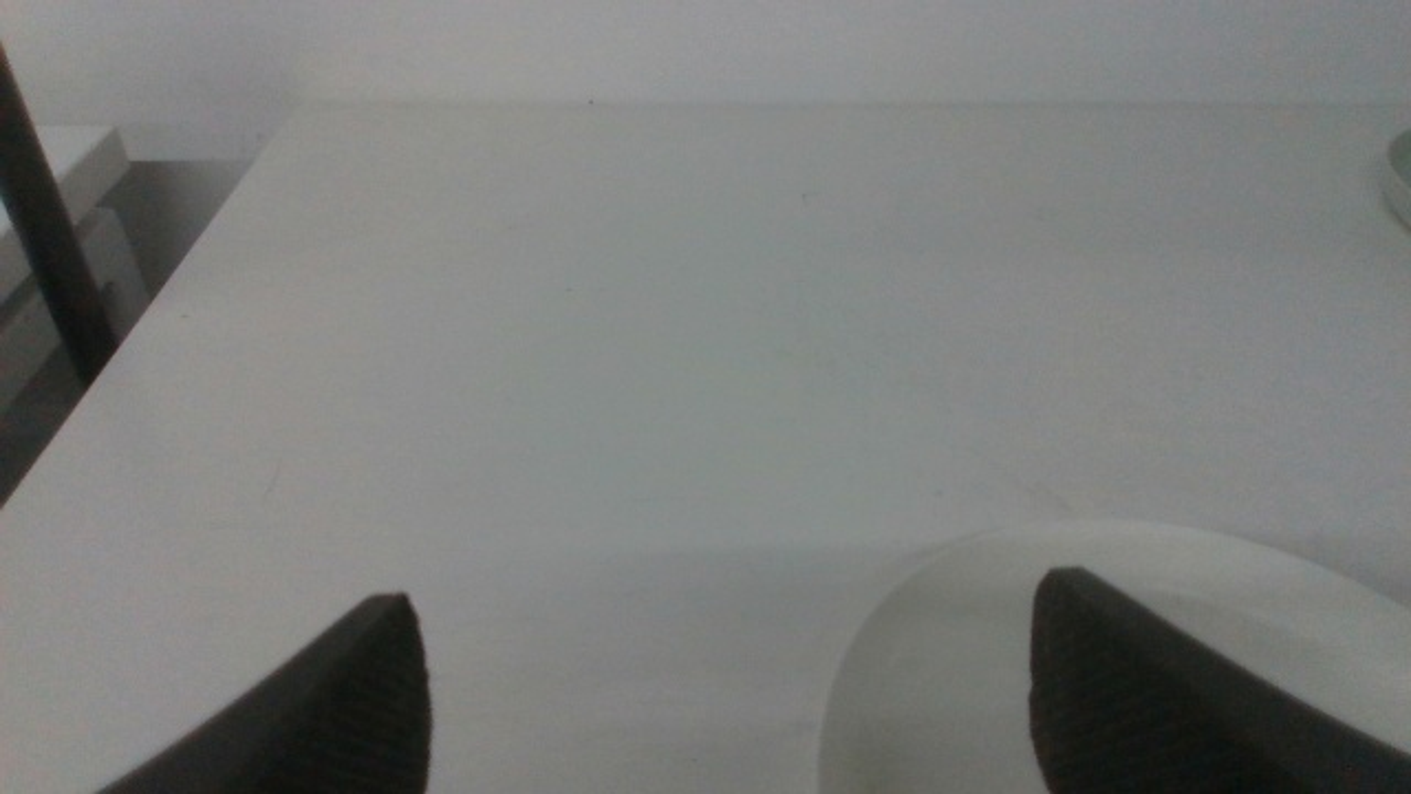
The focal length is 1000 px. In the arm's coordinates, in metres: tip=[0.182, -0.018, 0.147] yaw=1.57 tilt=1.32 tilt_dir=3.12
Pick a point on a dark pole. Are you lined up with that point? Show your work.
Dark pole: at (45, 221)
Where the gripper would land if it went straight down: below the picture
Error right in the picture ≈ -0.245 m
Error up in the picture ≈ 0.268 m
Picture right, in the arm's axes = (cos(yaw), sin(yaw)) = (cos(1.57), sin(1.57)) = (0.001, 1.000)
Picture up, in the arm's axes = (-sin(yaw), cos(yaw)) = (-1.000, 0.001)
Move = error right * picture right + error up * picture up = -0.245 * (0.001, 1.000) + 0.268 * (-1.000, 0.001) = (-0.268, -0.245) m
Goal = tip + move = (0.182, -0.018) + (-0.268, -0.245) = (-0.086, -0.263) m
Length of the move = sqrt((-0.268)^2 + (-0.245)^2) = 0.363 m
Lined up (within 0.02 m)? 0.363 >= 0.02, so no
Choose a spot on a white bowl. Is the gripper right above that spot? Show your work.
White bowl: at (968, 640)
Where the gripper would land if it went straight down: below the picture
Error right in the picture ≈ 0.077 m
Error up in the picture ≈ 0.113 m
Picture right, in the arm's axes = (cos(yaw), sin(yaw)) = (cos(1.57), sin(1.57)) = (0.001, 1.000)
Picture up, in the arm's axes = (-sin(yaw), cos(yaw)) = (-1.000, 0.001)
Move = error right * picture right + error up * picture up = 0.077 * (0.001, 1.000) + 0.113 * (-1.000, 0.001) = (-0.113, 0.077) m
Goal = tip + move = (0.182, -0.018) + (-0.113, 0.077) = (0.069, 0.059) m
Length of the move = sqrt((-0.113)^2 + 0.077^2) = 0.137 m
Lined up (within 0.02 m)? 0.137 >= 0.02, so no
